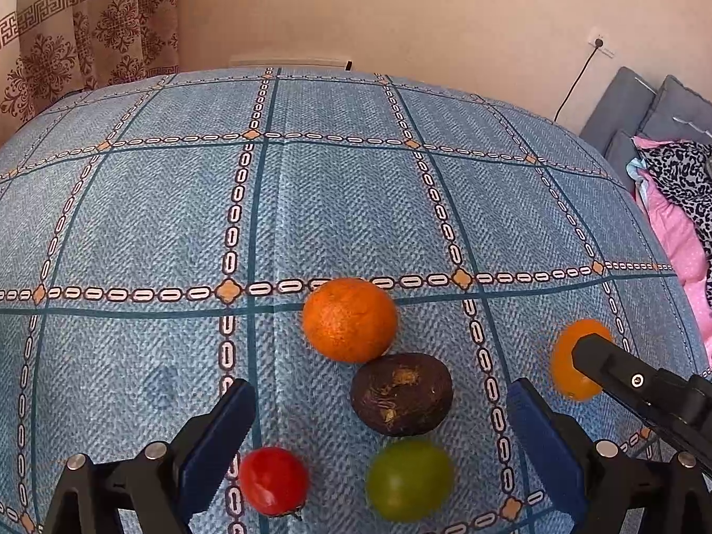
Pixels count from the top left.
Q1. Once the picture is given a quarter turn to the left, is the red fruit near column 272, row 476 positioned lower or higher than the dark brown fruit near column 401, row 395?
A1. Lower

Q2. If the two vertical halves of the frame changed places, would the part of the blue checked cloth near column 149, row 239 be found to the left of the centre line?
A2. No

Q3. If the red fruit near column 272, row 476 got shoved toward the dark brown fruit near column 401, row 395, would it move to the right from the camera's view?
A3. Yes

